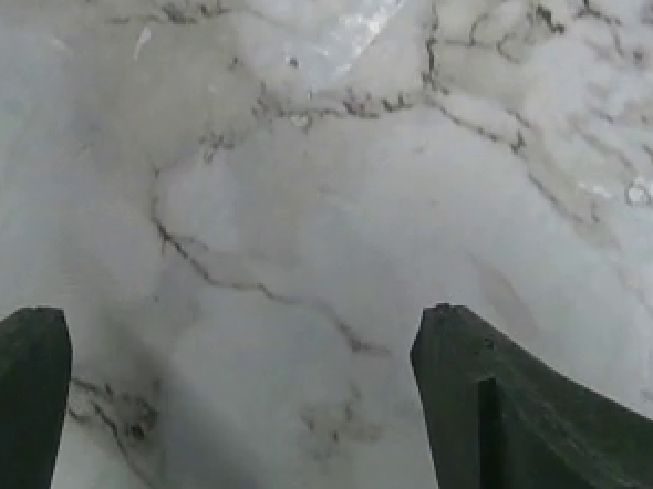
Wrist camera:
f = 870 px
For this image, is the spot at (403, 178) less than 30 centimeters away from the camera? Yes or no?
yes

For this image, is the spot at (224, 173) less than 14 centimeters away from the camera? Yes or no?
no

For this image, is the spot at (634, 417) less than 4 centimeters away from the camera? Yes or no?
no

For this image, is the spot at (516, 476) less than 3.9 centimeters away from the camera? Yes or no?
no

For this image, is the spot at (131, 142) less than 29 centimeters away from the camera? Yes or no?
yes

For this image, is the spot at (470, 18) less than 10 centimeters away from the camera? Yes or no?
no

